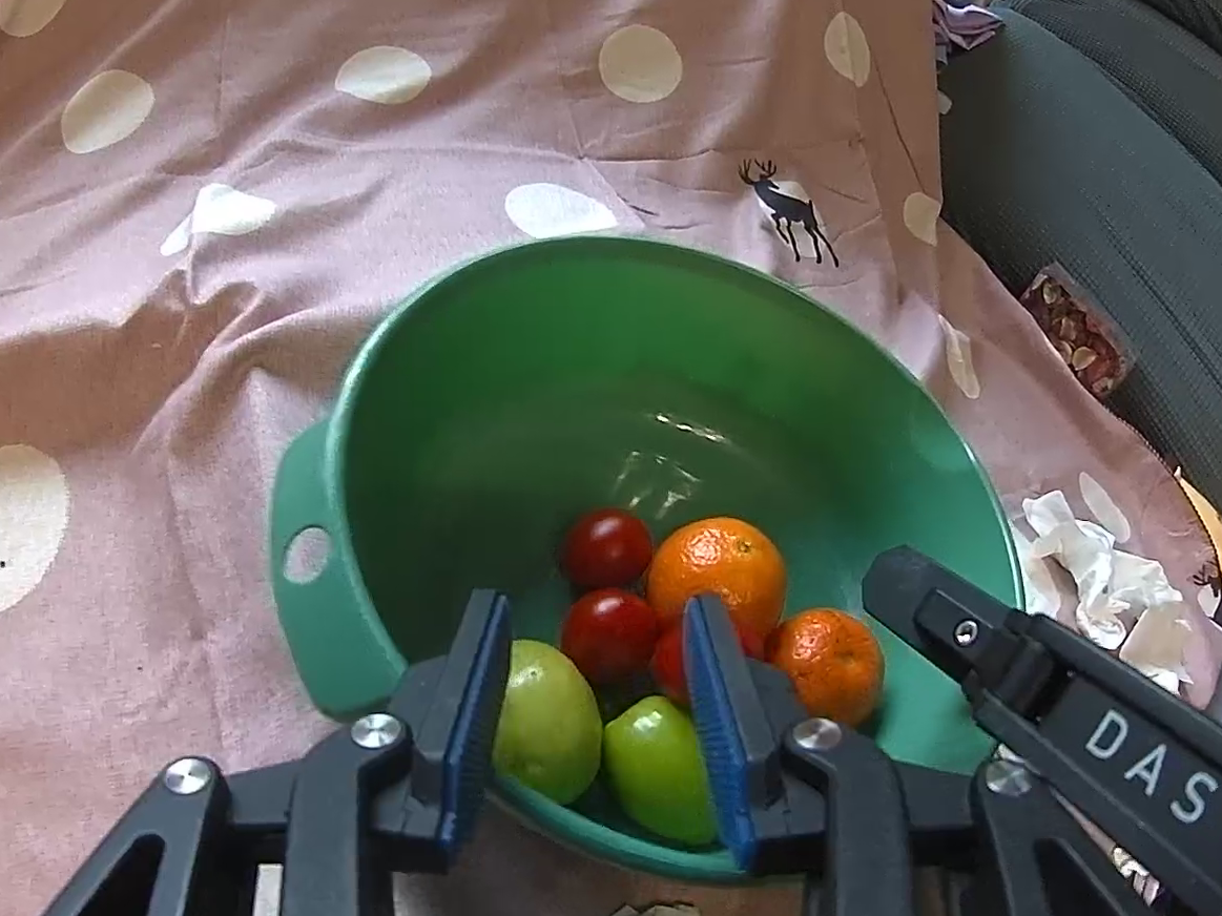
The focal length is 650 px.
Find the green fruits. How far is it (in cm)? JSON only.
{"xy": [545, 720], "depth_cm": 15.4}
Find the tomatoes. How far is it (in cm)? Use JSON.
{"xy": [605, 546], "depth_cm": 20.7}
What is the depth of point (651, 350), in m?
0.25
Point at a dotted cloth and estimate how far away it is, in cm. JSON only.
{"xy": [110, 350], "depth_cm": 19.1}
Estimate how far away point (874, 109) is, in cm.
49.0
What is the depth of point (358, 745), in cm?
7.2
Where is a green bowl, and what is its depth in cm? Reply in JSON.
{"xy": [352, 435], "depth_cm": 14.0}
